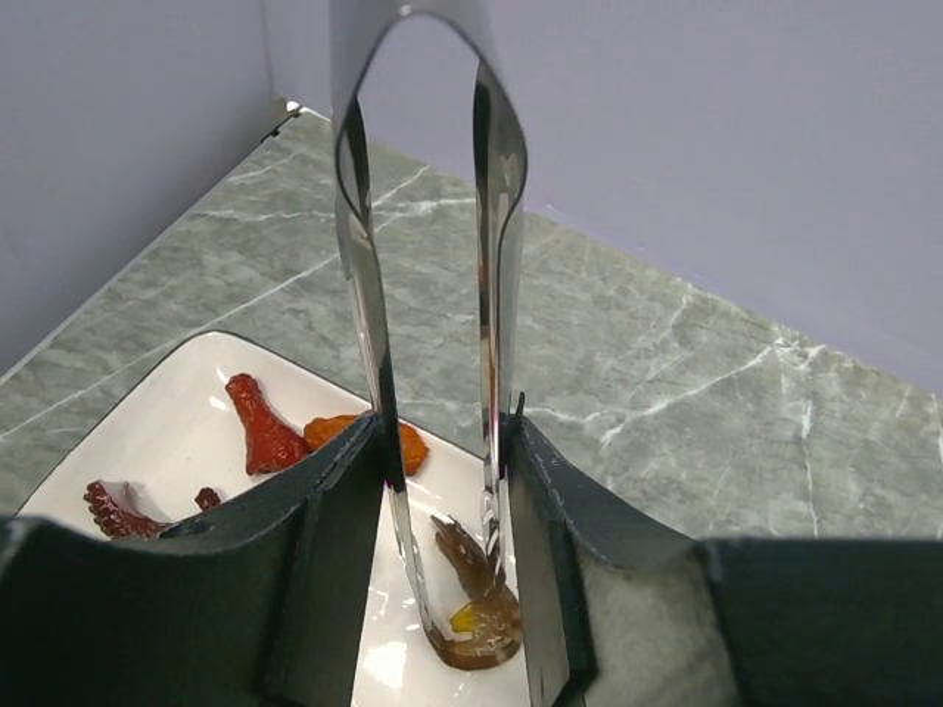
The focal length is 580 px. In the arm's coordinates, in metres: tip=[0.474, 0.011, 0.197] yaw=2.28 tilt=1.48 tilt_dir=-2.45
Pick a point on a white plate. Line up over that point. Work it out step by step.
White plate: pixel (171, 441)
Spot straight below the gripper: (396, 579)
Offset right in the picture ~ -0.122 m
Offset up in the picture ~ 0.059 m
Picture right, in the arm's axes = (cos(yaw), sin(yaw)) = (cos(2.28), sin(2.28)) = (-0.651, 0.759)
Picture up, in the arm's axes = (-sin(yaw), cos(yaw)) = (-0.759, -0.651)
Move = offset right * picture right + offset up * picture up = -0.122 * (-0.651, 0.759) + 0.059 * (-0.759, -0.651) = (0.035, -0.131) m
Target = tip + move = (0.474, 0.011) + (0.035, -0.131) = (0.509, -0.120) m
Length of the move = sqrt(0.035**2 + (-0.131)**2) = 0.136 m
Lined up already (within 0.02 m)? 0.136 >= 0.02, so no
